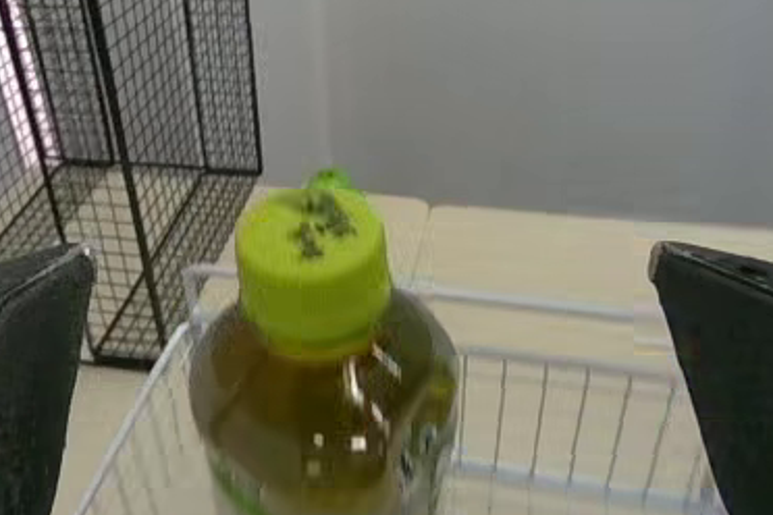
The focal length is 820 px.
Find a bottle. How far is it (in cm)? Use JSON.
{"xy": [325, 459], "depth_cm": 16.8}
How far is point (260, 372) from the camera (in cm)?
17.4
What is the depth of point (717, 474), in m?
0.089
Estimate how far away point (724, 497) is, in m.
0.087
